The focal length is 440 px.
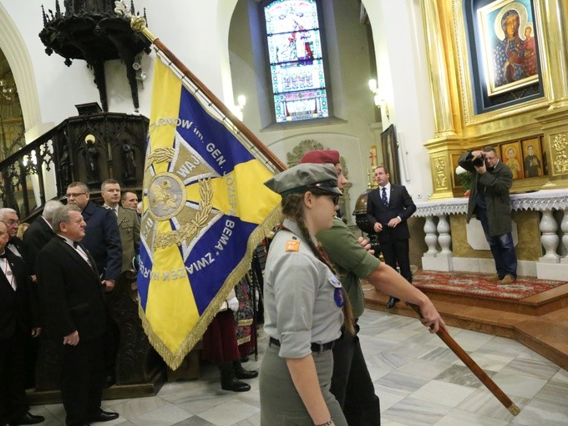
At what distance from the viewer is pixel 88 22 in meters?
6.39

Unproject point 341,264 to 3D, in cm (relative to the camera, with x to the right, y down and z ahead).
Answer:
(22, 20, 171)

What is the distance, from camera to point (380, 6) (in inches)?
287

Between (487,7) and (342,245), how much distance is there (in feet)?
20.4

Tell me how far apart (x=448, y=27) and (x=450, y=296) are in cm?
423

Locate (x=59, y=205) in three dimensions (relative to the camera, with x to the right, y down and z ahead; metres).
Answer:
(-1.67, -0.05, 3.26)

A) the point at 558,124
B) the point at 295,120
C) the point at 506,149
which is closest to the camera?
the point at 558,124

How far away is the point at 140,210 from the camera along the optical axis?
16.3 ft

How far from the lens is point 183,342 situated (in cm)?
255

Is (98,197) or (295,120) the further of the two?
(295,120)

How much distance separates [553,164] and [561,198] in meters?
0.78

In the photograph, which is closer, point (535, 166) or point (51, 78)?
point (535, 166)

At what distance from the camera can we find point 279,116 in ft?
43.9

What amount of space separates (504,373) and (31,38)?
860 cm

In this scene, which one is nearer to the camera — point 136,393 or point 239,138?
point 239,138

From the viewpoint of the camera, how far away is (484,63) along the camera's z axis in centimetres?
651

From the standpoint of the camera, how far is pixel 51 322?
2608 mm

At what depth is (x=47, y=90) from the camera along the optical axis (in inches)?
302

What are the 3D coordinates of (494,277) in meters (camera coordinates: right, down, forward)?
(2.54, 0.78, 5.34)

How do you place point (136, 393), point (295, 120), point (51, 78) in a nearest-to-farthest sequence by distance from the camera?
point (136, 393) < point (51, 78) < point (295, 120)

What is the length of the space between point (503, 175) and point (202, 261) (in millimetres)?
3777

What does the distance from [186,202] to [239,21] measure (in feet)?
39.2

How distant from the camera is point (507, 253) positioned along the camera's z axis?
16.6ft
